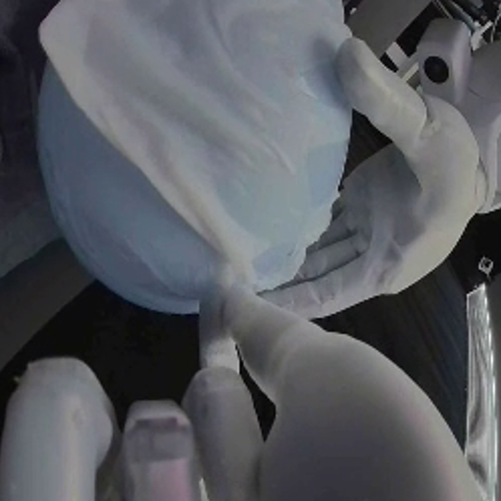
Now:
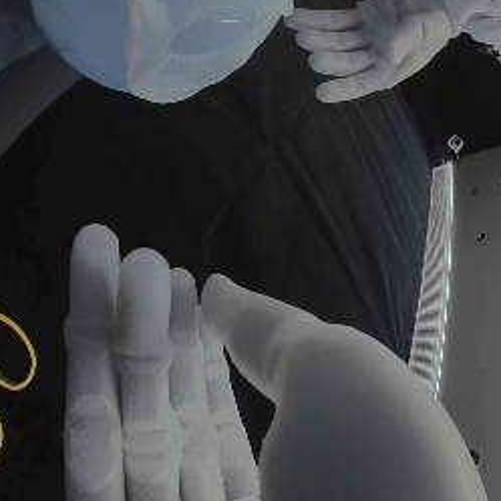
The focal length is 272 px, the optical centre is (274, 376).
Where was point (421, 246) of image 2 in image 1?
[463, 380]
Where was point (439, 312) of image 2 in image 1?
[488, 448]
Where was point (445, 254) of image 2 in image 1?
[489, 387]
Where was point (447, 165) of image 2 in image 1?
[480, 289]
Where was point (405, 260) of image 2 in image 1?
[449, 399]
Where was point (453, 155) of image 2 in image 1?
[485, 278]
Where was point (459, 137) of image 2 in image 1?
[489, 259]
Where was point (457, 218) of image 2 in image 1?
[497, 343]
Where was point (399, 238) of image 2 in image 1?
[442, 378]
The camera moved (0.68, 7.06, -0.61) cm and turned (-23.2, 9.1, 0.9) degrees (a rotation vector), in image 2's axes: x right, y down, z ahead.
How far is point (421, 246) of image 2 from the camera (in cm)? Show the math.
Same point in image 1: (463, 380)
Lens distortion: too large to triangulate
Depth by eye ≈ 179.4 cm
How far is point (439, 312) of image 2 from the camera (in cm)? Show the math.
Same point in image 1: (488, 448)
Lens distortion: too large to triangulate
Depth by eye ≈ 156.2 cm
